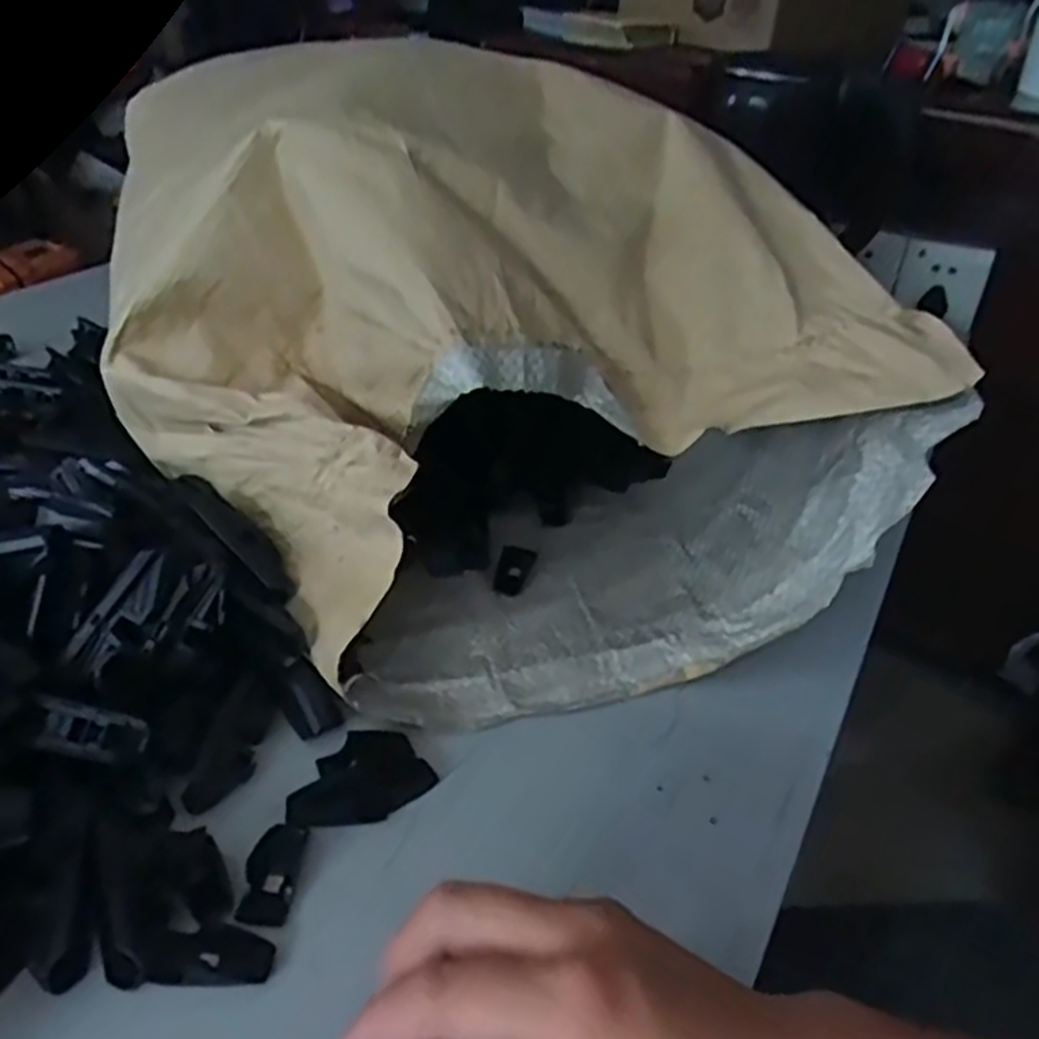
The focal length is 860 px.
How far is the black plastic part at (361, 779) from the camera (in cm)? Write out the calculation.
Edge pixels: (293, 825), (404, 733)
True size ≈ 6.3 cm
Size in pixels = √((404 − 293)² + (825 − 733)²) = 144 px
Depth = focal length × true size ÷ size in pixels = 860 × 6.3 ÷ 144 = 37.6 cm
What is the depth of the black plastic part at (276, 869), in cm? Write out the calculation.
Edge pixels: (284, 824), (258, 925)
True size ≈ 4.1 cm
Size in pixels = √((284 − 258)² + (925 − 824)²) = 104 px
Depth = focal length × true size ÷ size in pixels = 860 × 4.1 ÷ 104 = 33.9 cm
